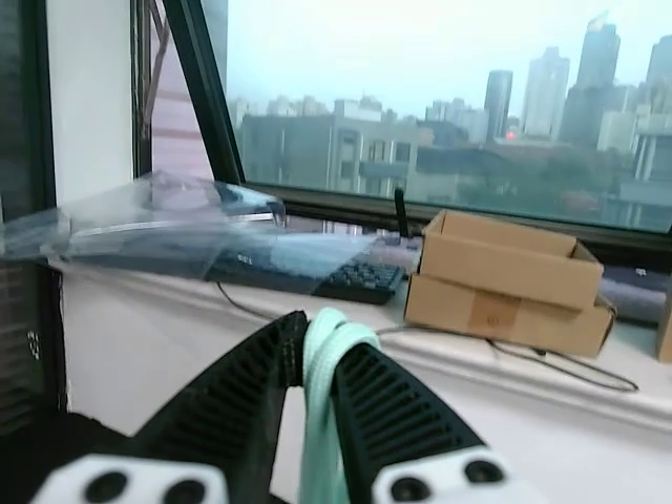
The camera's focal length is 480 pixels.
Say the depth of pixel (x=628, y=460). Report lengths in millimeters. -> Around 460 mm.
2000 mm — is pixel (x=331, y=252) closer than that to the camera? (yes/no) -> Yes
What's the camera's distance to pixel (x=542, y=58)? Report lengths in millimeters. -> 645 mm or so.
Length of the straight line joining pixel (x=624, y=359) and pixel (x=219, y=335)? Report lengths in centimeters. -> The distance is about 46.1 cm.
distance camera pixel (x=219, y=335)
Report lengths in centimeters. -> It's about 60.8 cm away.
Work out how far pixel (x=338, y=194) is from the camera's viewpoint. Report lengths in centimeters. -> Pixel (x=338, y=194) sits about 80.7 cm away.
